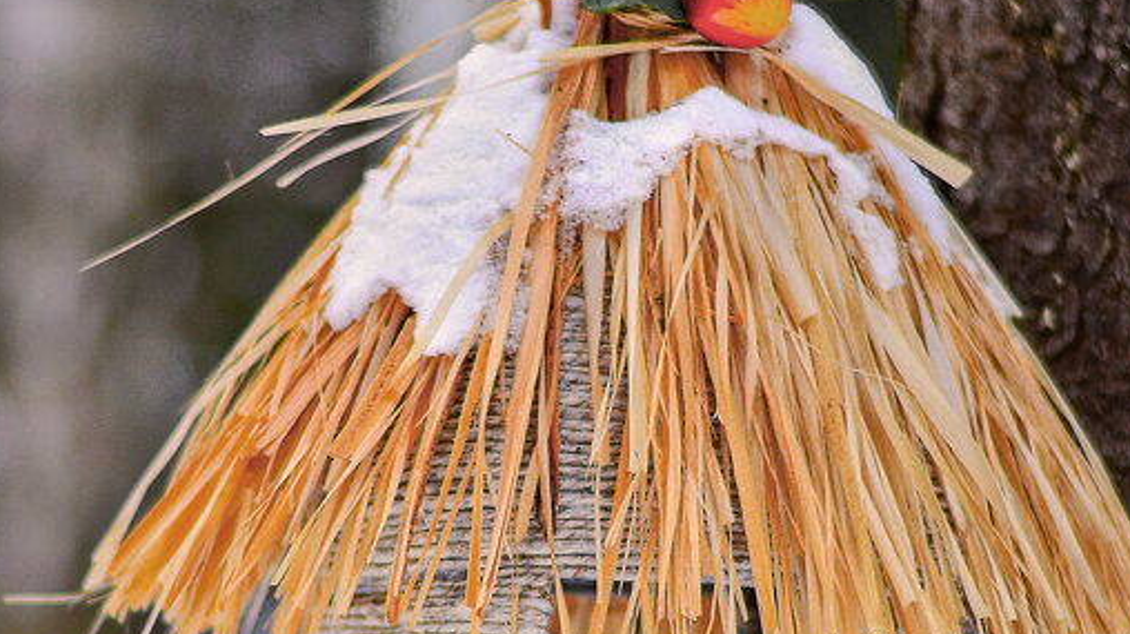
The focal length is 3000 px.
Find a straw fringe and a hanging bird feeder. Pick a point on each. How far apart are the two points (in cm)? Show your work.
Straw fringe: at (675, 361), depth ≈ 53.8 cm
Hanging bird feeder: at (612, 526), depth ≈ 52.4 cm
Difference across the image ≈ 3.2 cm
Depth difference = 53.8 − 52.4 = 1.4 cm
Straight-line distance = √(difference across the image² + depth difference²) = √(3.2² + 1.4²) = 3.5 cm
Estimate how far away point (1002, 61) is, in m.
0.612
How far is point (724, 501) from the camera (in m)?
0.527
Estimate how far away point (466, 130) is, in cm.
56.4
